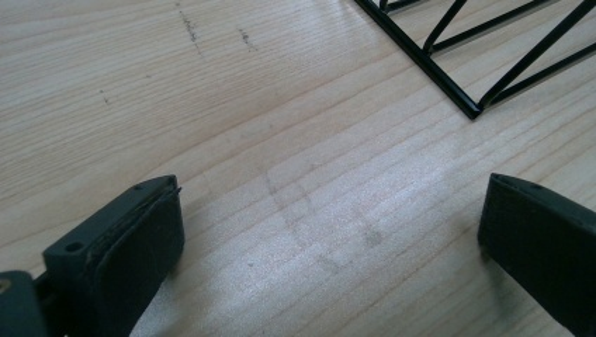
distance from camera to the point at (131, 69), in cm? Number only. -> 13.3
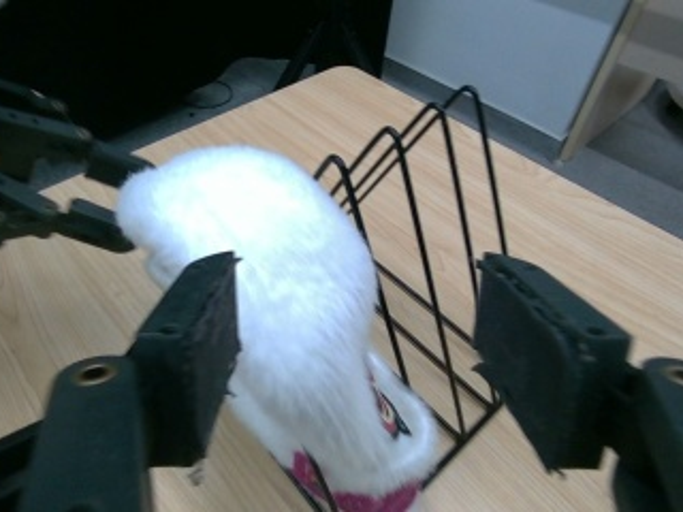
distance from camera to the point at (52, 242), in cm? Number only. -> 38.8
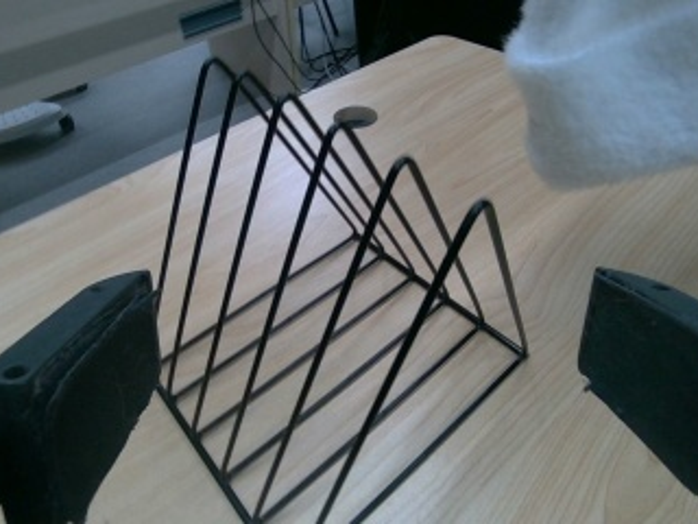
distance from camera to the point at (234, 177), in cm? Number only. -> 45.5
